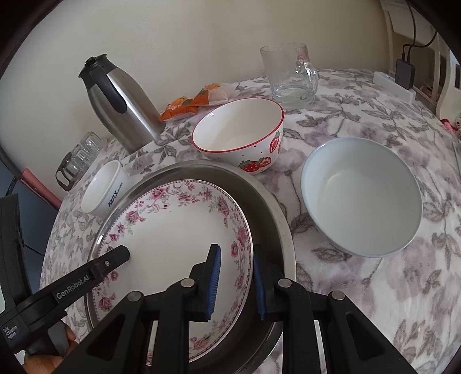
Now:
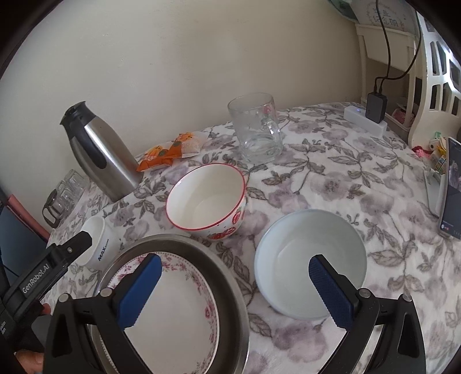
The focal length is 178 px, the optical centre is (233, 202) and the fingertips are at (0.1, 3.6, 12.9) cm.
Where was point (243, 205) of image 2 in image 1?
[282, 133]
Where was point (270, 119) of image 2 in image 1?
[305, 61]
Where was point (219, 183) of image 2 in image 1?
[254, 116]
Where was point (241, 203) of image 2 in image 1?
[280, 128]
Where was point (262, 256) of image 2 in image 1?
[310, 176]
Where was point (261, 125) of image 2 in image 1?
[296, 67]
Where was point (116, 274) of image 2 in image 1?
[125, 211]
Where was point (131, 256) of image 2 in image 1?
[146, 190]
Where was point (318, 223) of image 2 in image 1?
[367, 155]
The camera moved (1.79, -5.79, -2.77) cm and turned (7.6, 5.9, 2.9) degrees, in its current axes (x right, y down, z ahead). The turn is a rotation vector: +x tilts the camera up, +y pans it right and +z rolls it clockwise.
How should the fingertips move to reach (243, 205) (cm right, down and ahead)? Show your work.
Same point in image 1: (282, 133)
Lens distortion: too large to triangulate
Depth by eye ≈ 22.2 cm
Right of the camera = (x - centre x) · depth / focal length = (243 - 233) · 22.2 / 178 = 1.2 cm
Down from the camera = (y - centre y) · depth / focal length = (205 - 202) · 22.2 / 178 = 0.4 cm
From the fingertips = (right, down, depth) - fingertips = (1.2, 0.4, 22.2) - (0.1, 3.6, 12.9) = (1.1, -3.2, 9.3) cm
Is that point where the fingertips would close? no
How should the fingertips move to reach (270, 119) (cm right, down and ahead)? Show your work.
Same point in image 1: (305, 61)
Lens distortion: too large to triangulate
Depth by eye ≈ 24.2 cm
Right of the camera ≈ 5.5 cm
Down from the camera ≈ -12.5 cm
From the fingertips = (right, down, depth) - fingertips = (5.5, -12.5, 24.2) - (0.1, 3.6, 12.9) = (5.4, -16.1, 11.3) cm
Is that point where the fingertips would close? no
